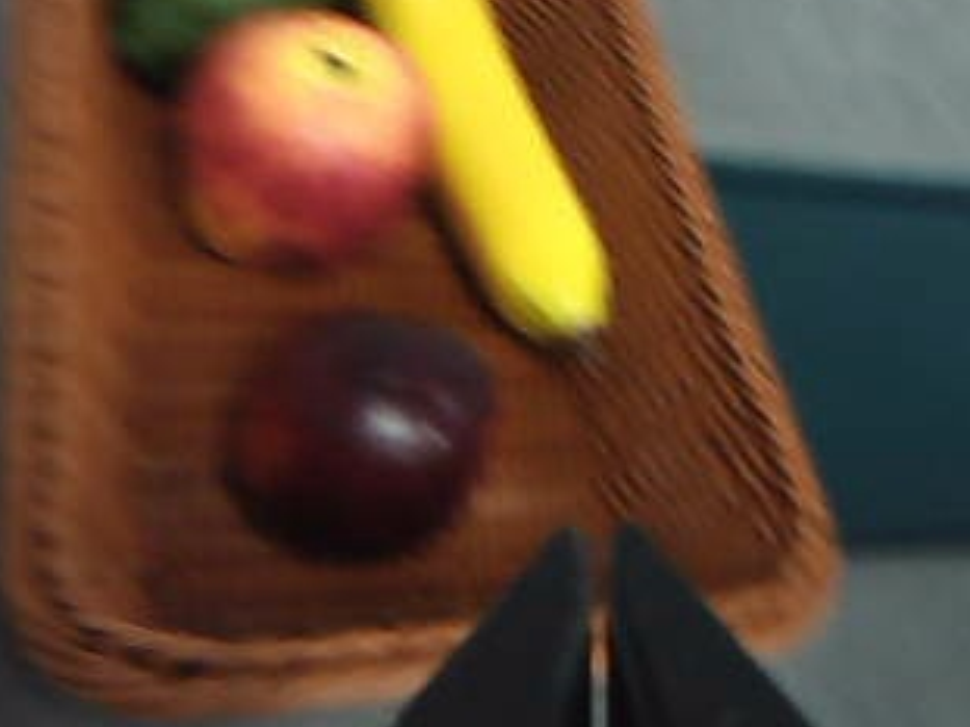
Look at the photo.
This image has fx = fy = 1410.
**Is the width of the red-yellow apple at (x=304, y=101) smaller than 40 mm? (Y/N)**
N.

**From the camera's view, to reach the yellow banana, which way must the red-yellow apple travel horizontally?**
Right.

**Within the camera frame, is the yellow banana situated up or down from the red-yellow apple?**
Down.

